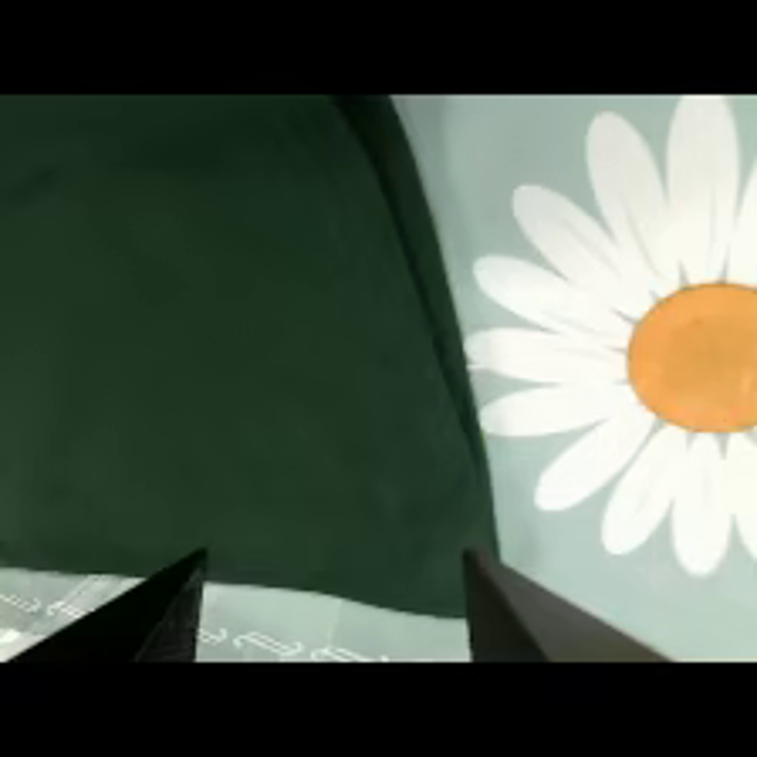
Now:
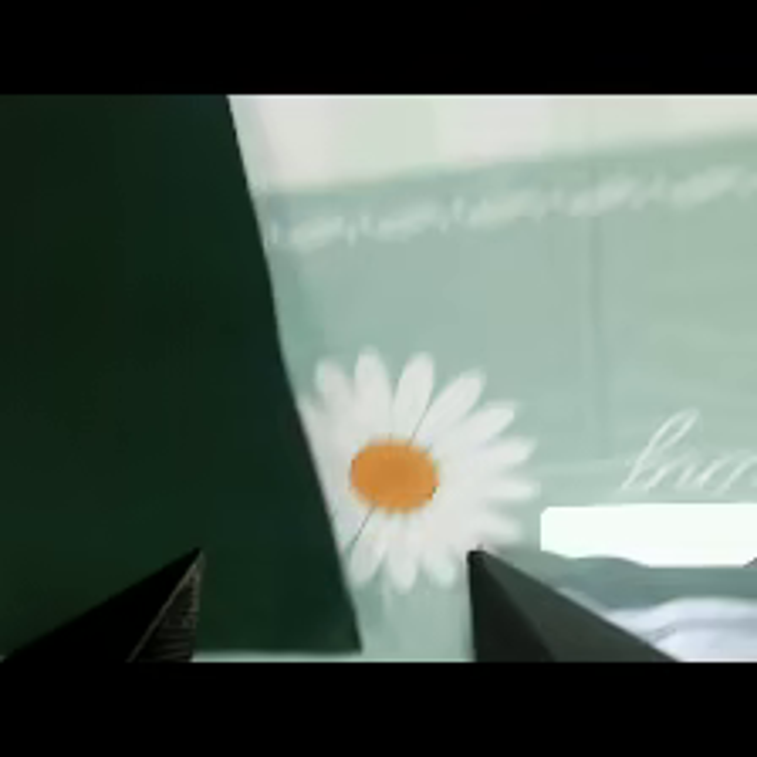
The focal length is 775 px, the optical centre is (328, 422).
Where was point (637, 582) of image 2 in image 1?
out of view
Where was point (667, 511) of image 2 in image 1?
out of view
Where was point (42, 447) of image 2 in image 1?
[144, 273]
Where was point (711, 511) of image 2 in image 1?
out of view
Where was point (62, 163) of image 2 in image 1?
out of view
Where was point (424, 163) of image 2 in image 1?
out of view
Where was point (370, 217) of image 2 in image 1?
out of view
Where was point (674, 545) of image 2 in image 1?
out of view
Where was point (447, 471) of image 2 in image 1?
out of view
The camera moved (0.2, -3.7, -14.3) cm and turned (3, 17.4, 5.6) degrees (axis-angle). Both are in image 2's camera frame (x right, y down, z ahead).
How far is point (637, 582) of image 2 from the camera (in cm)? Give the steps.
Same point in image 1: out of view, so can't triangulate
Depth by eye ≈ 35.6 cm
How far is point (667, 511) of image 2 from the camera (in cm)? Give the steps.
Same point in image 1: out of view, so can't triangulate
Depth by eye ≈ 34.0 cm
